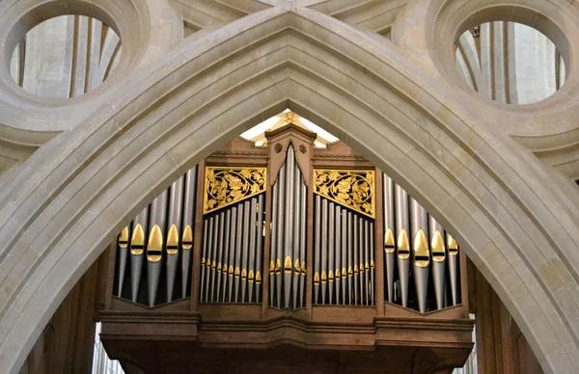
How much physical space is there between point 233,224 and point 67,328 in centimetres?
187

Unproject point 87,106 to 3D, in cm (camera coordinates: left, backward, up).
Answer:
(150, -1087, 60)

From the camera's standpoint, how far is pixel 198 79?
11000 mm

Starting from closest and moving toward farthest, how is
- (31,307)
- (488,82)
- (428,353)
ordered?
(31,307) < (428,353) < (488,82)

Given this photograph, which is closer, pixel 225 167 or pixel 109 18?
pixel 109 18

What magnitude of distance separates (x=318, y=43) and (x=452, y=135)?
1.27 meters

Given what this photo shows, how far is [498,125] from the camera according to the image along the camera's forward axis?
10.7 metres

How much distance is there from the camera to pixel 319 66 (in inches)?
437

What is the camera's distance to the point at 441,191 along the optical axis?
10.6 metres

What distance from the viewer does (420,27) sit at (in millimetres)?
11211

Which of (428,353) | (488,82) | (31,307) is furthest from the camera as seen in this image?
(488,82)

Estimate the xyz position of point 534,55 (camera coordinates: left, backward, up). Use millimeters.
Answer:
(-2590, -15555, 1394)

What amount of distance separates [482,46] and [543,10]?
16.9 ft

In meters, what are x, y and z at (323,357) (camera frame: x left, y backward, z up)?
(-0.32, -13.56, -1.57)

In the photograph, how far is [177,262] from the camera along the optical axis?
45.5 feet

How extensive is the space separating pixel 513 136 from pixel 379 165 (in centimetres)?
101

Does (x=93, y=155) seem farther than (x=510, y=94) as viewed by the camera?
No

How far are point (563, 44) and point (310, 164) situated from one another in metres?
3.85

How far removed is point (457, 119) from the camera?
35.0 feet

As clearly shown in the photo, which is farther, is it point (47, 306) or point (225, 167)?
point (225, 167)

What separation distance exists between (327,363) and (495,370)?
1.56m

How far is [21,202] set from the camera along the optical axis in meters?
10.4

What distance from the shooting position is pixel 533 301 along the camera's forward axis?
10117mm
